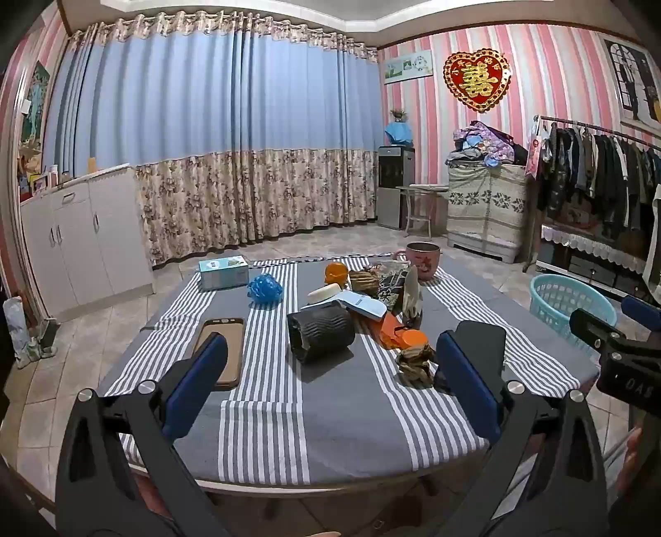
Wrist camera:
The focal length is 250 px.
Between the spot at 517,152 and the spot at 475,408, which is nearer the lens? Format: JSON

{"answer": "spot at 475,408"}

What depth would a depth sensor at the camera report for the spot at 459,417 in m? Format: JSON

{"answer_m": 0.20}

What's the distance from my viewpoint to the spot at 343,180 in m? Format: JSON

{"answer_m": 2.96}

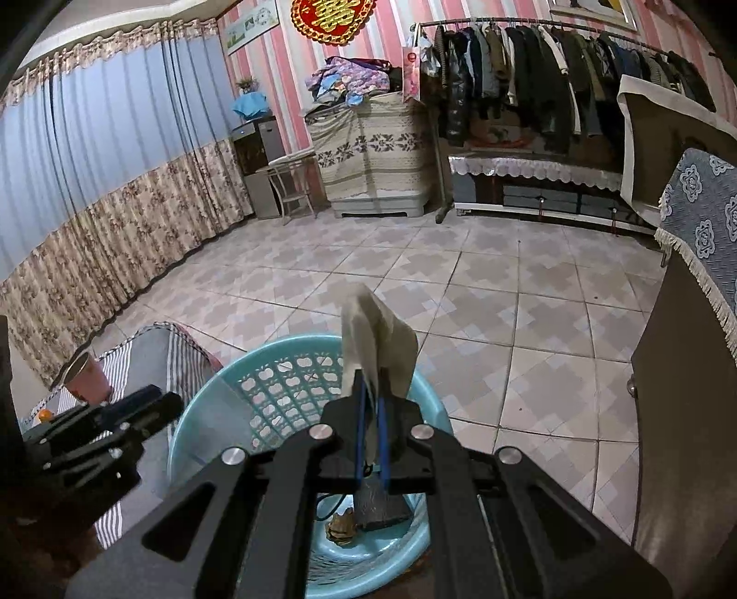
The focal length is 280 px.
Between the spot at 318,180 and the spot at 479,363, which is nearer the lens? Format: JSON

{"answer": "spot at 479,363"}

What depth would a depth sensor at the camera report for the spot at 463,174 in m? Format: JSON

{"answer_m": 1.58}

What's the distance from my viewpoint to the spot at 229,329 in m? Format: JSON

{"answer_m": 1.22}

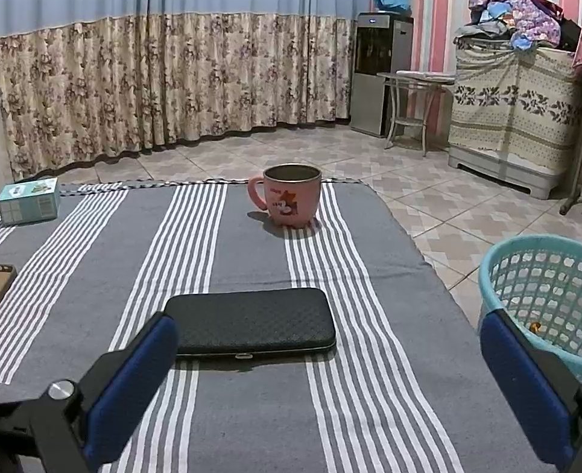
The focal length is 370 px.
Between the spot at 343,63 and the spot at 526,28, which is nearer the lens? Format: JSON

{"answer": "spot at 526,28"}

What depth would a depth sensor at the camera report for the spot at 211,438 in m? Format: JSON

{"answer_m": 0.23}

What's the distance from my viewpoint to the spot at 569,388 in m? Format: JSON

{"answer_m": 0.06}

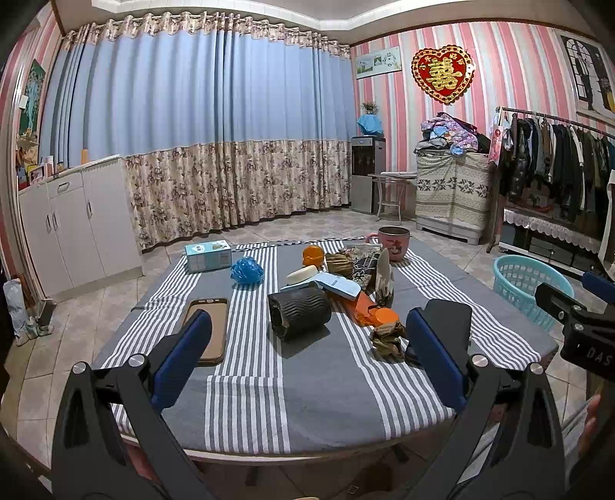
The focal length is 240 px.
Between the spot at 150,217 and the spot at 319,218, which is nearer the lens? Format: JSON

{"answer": "spot at 150,217"}

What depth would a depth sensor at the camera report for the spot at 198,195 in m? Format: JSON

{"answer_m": 2.20}

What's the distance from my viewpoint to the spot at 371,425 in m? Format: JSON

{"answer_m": 0.17}

